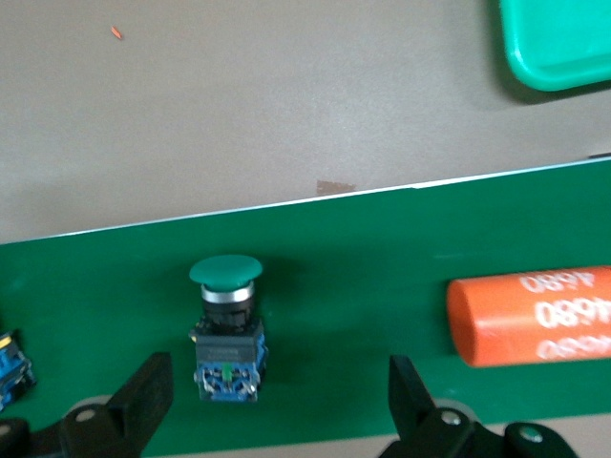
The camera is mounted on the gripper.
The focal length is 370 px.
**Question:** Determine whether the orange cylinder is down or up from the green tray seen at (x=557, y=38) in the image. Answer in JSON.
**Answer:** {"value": "down"}

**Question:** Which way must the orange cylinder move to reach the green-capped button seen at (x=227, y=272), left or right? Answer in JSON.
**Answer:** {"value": "left"}

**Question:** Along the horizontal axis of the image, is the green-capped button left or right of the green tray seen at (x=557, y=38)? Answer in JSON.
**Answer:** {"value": "left"}

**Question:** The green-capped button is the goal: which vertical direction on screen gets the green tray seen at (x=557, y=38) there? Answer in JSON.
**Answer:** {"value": "down"}

